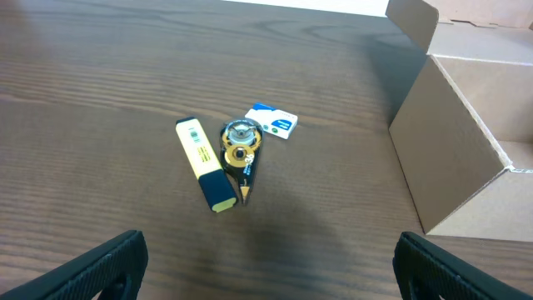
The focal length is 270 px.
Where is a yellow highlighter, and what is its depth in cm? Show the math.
Pixel: (219, 192)
Edges: (193, 169), (216, 157)
Size in the image = √((216 − 193)² + (169 − 157)²) = 26 px
Real size ≈ 2.4 cm
Depth = focal length × real size / size in the image = 270 × 2.4 / 26 = 24.9 cm
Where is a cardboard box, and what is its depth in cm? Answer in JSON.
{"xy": [461, 127], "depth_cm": 19.9}
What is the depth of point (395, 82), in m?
0.395
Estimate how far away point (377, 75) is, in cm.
40.5
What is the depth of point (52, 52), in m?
0.381
